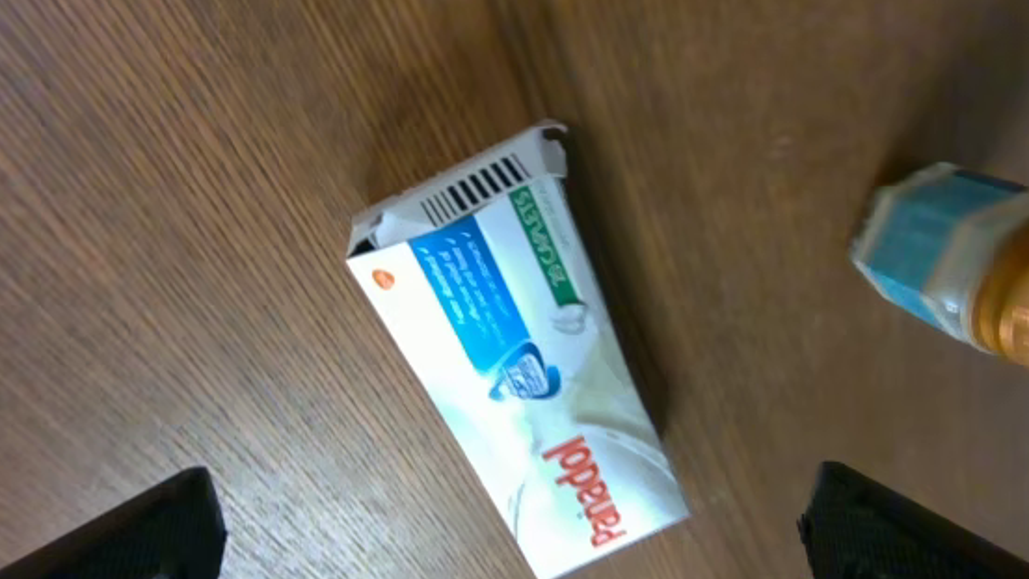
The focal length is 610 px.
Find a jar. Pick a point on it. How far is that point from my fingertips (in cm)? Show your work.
Where the fingertips would meet: at (513, 498), depth ≈ 9.5 cm
Jar: at (983, 254), depth ≈ 14.5 cm
Ahead = object depth − fingertip depth = 14.5 − 9.5 = 5.0 cm
Right of the fingertips ≈ 11.4 cm
Down from the fingertips ≈ -4.1 cm
Straight-line distance = √(ahead² + right² + down²) = √(5.0² + 11.4² + (-4.1)²) = 13.1 cm
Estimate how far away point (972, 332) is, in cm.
15.2
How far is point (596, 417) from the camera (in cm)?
15.1
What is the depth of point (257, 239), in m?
0.147
